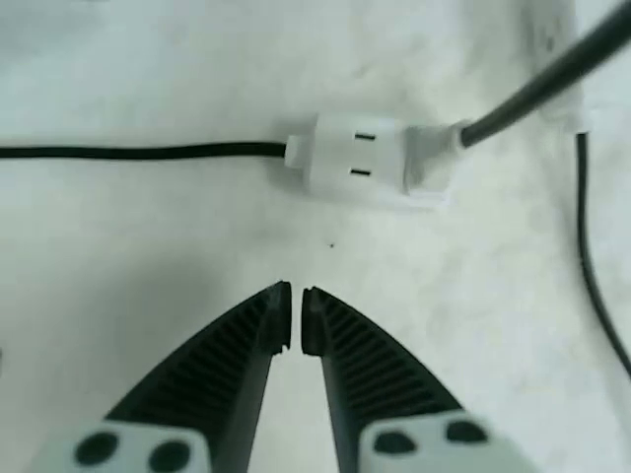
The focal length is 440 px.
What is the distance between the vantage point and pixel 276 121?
161mm

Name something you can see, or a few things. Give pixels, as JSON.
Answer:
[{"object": "black cord", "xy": [148, 151]}, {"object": "smooth white socket", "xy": [353, 163]}, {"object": "white plug", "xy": [431, 156]}]

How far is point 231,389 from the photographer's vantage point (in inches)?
3.59

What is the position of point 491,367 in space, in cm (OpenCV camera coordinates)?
(6.0, 4.7, 15.9)

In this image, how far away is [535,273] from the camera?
0.526 feet

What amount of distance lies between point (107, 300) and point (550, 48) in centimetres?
18.2

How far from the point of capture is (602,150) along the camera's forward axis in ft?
0.534

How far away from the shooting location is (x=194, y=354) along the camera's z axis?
0.102 meters

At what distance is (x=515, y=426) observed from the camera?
0.522 feet

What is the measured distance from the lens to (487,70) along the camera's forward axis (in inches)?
6.45

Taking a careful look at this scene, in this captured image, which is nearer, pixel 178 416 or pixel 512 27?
pixel 178 416

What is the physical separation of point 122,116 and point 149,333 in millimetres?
78

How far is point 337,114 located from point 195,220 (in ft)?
0.207

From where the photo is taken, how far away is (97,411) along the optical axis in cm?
15.7

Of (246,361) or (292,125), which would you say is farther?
(292,125)

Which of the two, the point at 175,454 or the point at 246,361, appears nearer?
the point at 175,454

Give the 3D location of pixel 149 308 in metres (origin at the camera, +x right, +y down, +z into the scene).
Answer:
(-0.062, 0.026, 0.158)

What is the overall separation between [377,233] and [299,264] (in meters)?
0.030
